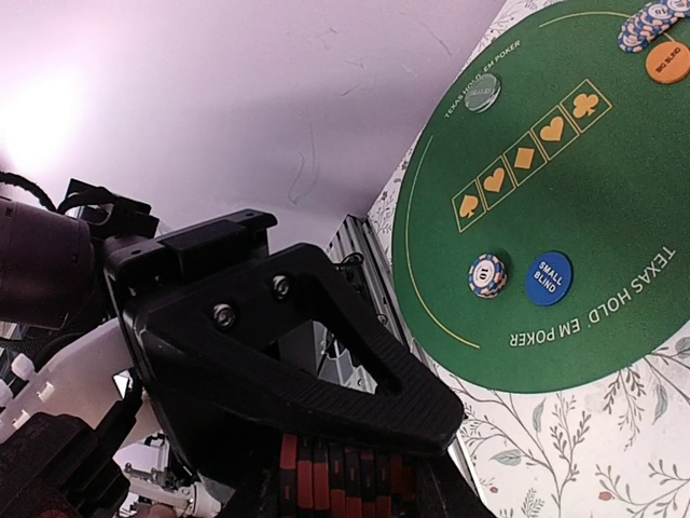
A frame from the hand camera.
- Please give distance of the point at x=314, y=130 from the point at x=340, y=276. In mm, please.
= 561
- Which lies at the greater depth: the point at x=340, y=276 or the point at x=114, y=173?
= point at x=114, y=173
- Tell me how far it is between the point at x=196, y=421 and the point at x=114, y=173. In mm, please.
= 669
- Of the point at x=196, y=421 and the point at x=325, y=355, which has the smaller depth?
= point at x=196, y=421
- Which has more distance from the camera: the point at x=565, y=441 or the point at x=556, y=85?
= point at x=556, y=85
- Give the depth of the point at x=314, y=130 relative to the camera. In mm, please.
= 622
